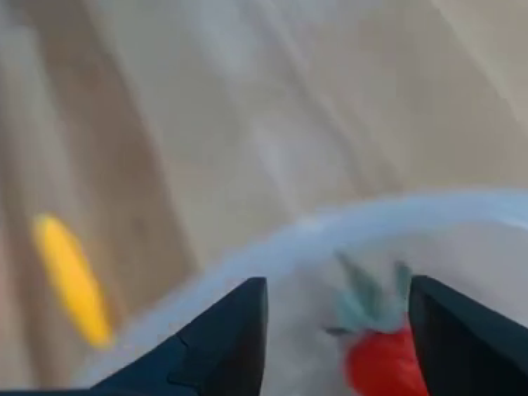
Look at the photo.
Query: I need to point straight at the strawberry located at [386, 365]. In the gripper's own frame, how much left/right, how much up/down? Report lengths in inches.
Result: 0.7 to the right, 1.7 down
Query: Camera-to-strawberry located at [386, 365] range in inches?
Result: 5.9
